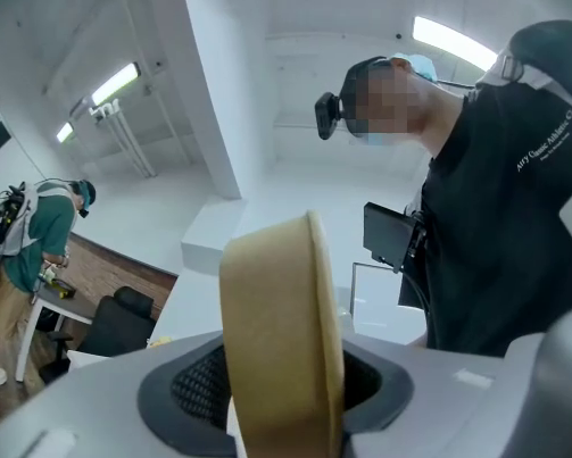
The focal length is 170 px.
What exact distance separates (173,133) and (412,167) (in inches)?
121.41

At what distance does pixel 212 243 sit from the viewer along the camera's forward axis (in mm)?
1135

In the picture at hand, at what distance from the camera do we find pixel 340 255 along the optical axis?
123.4 cm

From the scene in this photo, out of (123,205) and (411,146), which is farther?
(123,205)

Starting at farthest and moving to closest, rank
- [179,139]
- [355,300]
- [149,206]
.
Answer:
[179,139] → [149,206] → [355,300]

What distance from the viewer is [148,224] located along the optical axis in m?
1.64

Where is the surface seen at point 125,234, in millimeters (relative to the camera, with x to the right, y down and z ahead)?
(-1879, 22, 1570)

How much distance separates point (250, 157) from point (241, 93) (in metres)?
0.52

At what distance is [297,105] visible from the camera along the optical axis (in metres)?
1.75

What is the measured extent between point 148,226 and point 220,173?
115.7cm

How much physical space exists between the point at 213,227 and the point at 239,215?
22.0 cm

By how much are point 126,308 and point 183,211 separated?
3.636 feet

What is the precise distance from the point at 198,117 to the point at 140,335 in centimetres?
159.6

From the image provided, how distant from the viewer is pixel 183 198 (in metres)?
1.86

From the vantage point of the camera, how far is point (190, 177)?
214.6cm

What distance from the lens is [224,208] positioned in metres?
1.36

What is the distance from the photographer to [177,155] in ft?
7.63

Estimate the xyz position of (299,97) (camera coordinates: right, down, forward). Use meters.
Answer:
(0.159, -1.460, 1.679)

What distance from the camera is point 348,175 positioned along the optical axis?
6.162ft

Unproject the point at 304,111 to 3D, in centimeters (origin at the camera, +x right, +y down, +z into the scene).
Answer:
(21.4, -134.3, 179.4)

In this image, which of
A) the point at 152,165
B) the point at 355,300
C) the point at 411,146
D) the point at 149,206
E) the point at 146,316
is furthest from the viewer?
the point at 152,165

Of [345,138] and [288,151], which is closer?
[345,138]

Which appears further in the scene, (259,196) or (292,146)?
(292,146)
